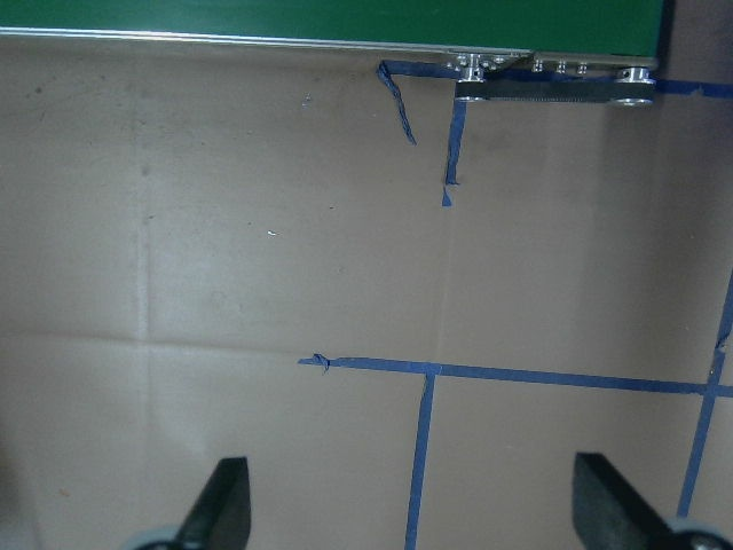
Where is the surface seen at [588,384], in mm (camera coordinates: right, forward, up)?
(188, 457, -94)

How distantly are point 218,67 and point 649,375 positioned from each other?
43.5cm

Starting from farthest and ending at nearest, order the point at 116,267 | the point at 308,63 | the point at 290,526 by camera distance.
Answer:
the point at 290,526, the point at 116,267, the point at 308,63

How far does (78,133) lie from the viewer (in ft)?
1.393

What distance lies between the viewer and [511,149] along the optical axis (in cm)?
41.9

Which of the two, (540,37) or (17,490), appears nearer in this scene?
(540,37)

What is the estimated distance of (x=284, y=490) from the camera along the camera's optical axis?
0.488 metres

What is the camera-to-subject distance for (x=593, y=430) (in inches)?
18.34

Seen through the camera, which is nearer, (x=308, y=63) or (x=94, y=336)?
(x=308, y=63)

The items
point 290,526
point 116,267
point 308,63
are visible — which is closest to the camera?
point 308,63

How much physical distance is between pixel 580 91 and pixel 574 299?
0.173m

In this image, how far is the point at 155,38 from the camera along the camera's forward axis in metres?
0.340

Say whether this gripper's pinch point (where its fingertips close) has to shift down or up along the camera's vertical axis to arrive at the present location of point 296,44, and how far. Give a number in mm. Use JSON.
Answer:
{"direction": "up", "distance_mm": 204}

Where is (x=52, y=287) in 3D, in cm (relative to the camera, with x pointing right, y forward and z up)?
(-27.0, 45.3, -1.0)

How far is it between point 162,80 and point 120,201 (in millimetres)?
102

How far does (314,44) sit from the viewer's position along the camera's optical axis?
0.338m

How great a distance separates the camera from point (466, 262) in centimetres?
43.9

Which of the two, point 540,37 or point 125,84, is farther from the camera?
point 125,84

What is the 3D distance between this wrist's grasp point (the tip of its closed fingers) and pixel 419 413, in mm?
316

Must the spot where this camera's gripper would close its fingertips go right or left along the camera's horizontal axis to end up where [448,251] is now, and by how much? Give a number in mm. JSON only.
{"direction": "right", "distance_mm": 53}

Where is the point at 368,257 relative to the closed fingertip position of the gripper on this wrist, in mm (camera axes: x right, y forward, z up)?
(-12, 280, 72)

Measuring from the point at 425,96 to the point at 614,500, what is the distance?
348 mm

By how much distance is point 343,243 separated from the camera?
43.8 cm

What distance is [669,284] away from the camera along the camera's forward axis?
43.7cm

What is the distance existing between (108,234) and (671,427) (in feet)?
1.671

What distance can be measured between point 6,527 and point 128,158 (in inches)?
14.87

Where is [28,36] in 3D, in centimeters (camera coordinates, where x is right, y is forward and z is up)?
(-22.3, 34.5, 15.6)
